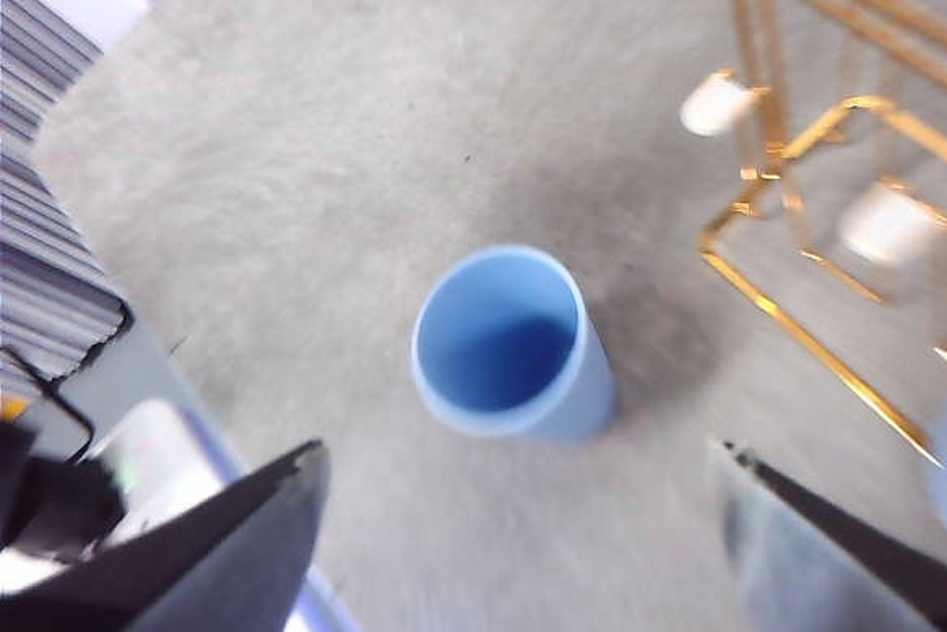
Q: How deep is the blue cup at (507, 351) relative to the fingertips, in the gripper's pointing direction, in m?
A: ~0.246 metres
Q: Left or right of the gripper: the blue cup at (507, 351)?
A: left
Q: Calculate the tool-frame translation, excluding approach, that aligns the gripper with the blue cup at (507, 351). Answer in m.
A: left: 0.013 metres, down: 0.088 metres
